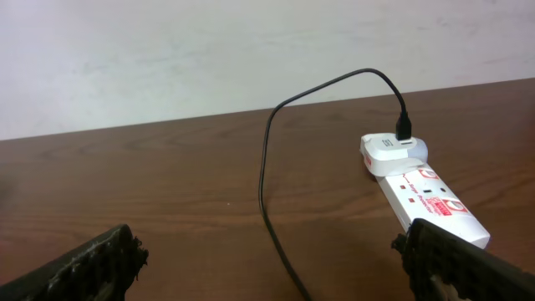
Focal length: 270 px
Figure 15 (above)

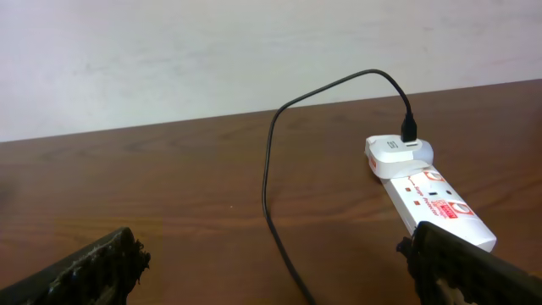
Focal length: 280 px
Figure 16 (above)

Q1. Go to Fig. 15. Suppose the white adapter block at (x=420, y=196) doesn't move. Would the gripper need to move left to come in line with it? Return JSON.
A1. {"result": false}

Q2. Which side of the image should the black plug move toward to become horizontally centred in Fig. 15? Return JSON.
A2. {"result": "left"}

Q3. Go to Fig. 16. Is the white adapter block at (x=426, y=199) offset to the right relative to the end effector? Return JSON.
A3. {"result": true}

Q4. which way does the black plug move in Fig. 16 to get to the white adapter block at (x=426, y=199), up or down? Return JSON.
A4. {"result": "down"}

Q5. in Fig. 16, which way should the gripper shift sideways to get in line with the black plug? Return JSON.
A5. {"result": "right"}

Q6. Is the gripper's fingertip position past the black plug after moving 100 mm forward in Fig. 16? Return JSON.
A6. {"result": false}

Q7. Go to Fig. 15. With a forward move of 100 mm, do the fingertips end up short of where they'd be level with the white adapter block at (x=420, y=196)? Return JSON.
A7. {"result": true}

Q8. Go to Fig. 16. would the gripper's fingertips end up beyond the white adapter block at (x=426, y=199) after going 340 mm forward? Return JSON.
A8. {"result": true}

